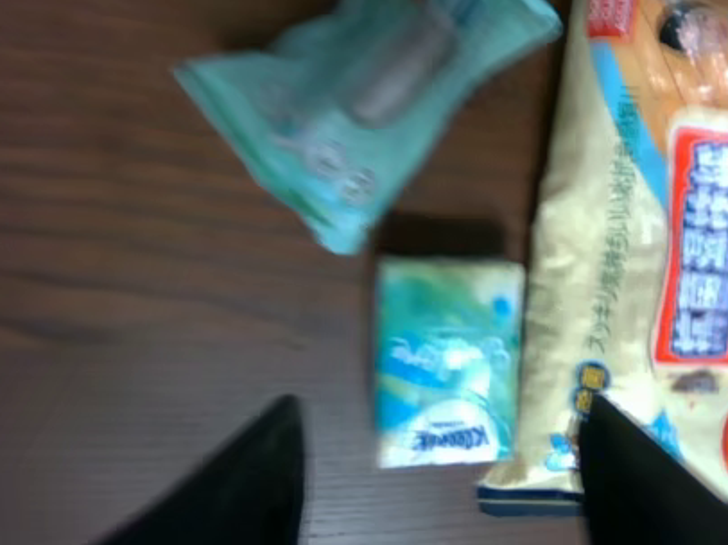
Seen from the gripper's frame, the fingertips reach the crumpled teal packet by moving 0.021 metres left, 0.029 metres up and 0.114 metres forward.
Along the gripper's pointing direction, the yellow wipes pack at <702, 241> lies ahead of the fingertips by 0.114 metres.
The side of the gripper that the yellow wipes pack at <702, 241> is on is the right.
To be in line with the small blue-and-white tissue pack at <447, 361>, the fingertips should slide 0.005 metres right.
The forward offset of the small blue-and-white tissue pack at <447, 361> from the gripper's fingertips along the approach axis is 0.090 metres.
